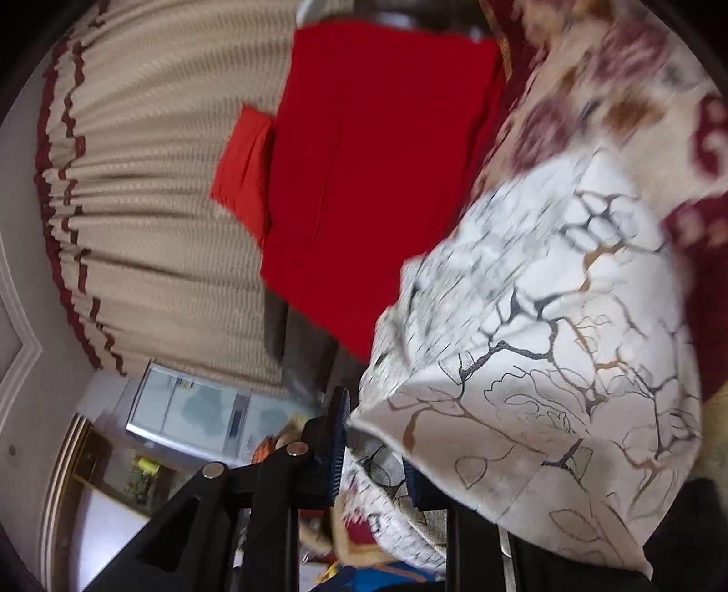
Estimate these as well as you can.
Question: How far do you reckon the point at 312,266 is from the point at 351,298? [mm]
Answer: About 163mm

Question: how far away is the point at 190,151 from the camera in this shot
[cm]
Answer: About 84.7cm

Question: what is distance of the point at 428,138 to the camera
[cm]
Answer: About 46.7cm

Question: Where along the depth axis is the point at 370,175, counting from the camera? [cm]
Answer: About 58.1cm

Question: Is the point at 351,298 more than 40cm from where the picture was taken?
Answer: Yes

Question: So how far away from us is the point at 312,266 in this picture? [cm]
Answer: About 81.6cm

